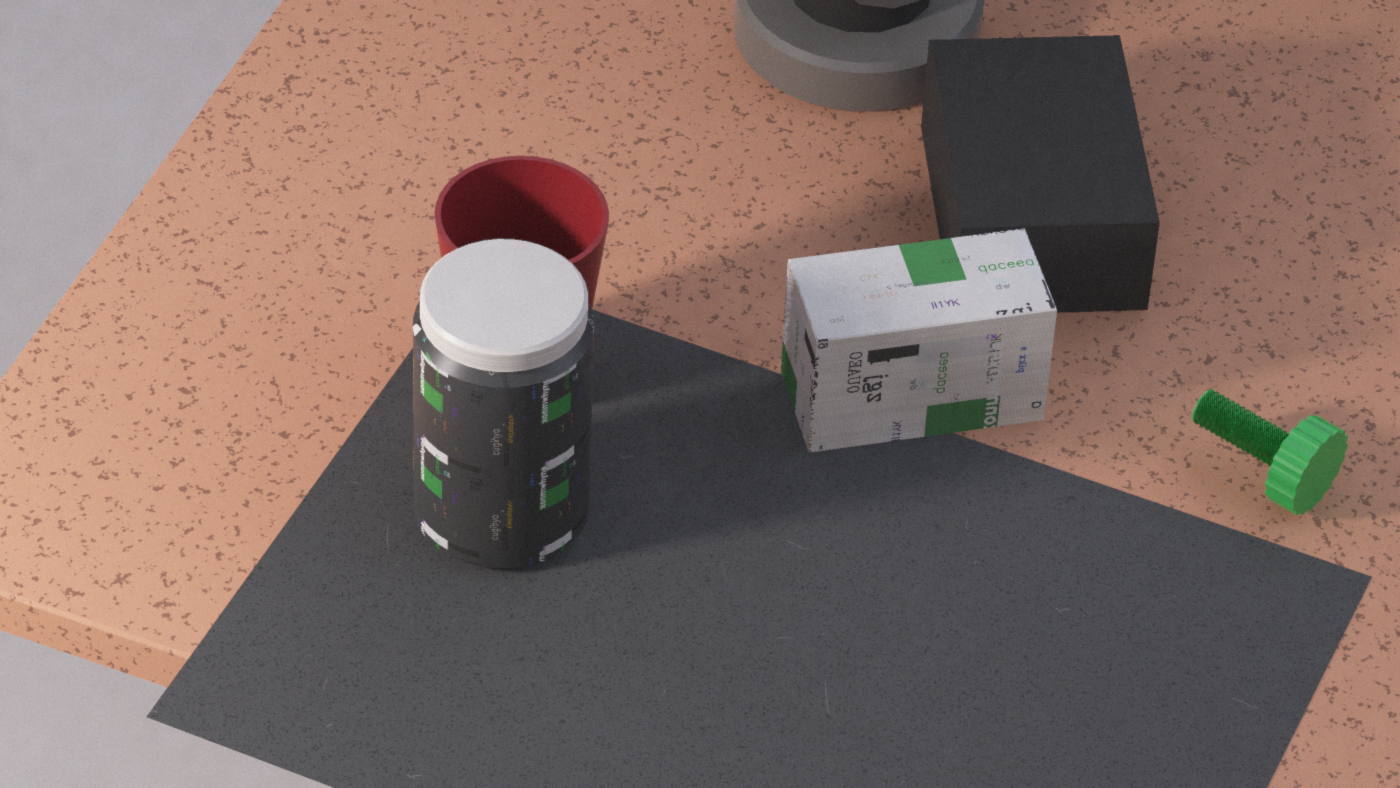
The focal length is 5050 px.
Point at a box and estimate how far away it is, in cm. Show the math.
Location: (917, 339)
Edges: (781, 358), (1055, 322)
Apparent size = √((1055 - 781)² + (358 - 322)²) = 276 px
Physical size ≈ 14.2 cm
Depth = focal length × physical size / apparent size = 5050 × 14.2 / 276 = 259.8 cm
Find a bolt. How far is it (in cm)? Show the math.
Location: (1287, 454)
Edges: (1197, 402), (1332, 479)
Apparent size = √((1332 - 1197)² + (479 - 402)²) = 155 px
Physical size ≈ 7.8 cm
Depth = focal length × physical size / apparent size = 5050 × 7.8 / 155 = 254.1 cm
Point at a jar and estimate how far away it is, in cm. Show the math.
Location: (502, 403)
Edges: (503, 239), (503, 567)
Apparent size = 567 - 239 = 328 px
Physical size ≈ 16.4 cm
Depth = focal length × physical size / apparent size = 5050 × 16.4 / 328 = 252.5 cm
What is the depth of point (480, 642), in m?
2.440
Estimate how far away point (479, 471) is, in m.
2.421
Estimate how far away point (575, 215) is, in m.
2.527
